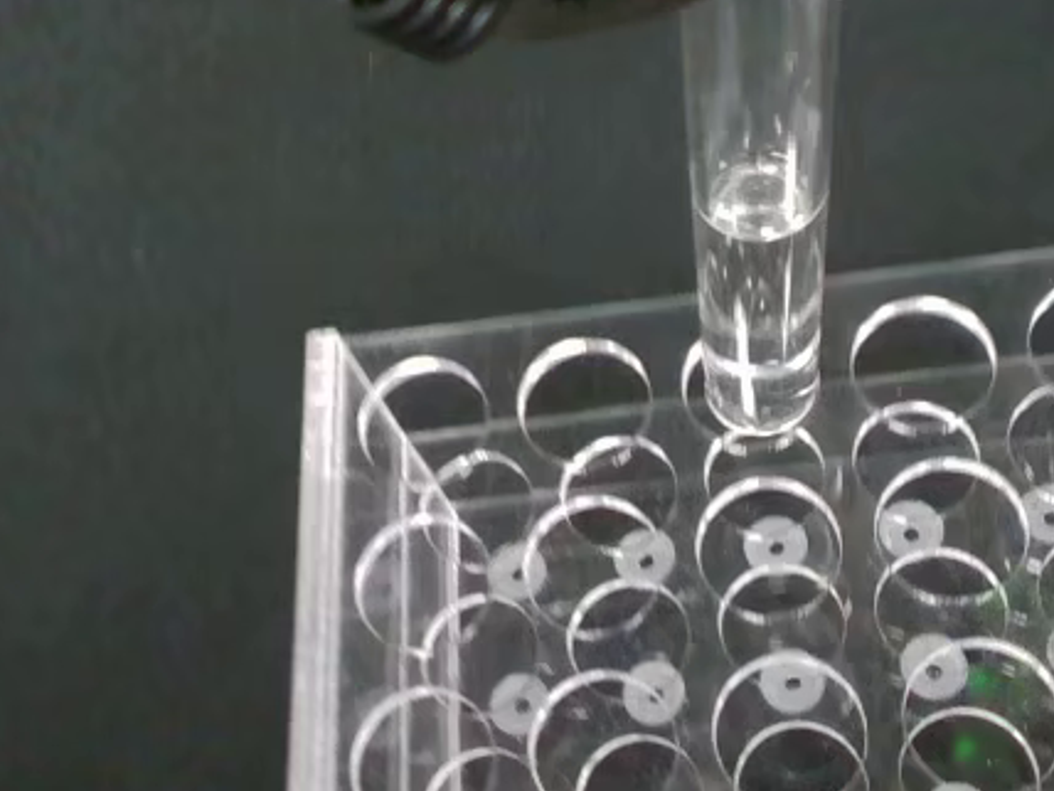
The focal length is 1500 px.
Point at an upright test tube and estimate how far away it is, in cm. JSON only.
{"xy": [762, 245], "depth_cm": 17.3}
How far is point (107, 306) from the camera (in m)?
0.328
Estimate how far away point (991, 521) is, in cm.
26.9
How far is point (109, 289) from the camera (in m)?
0.330
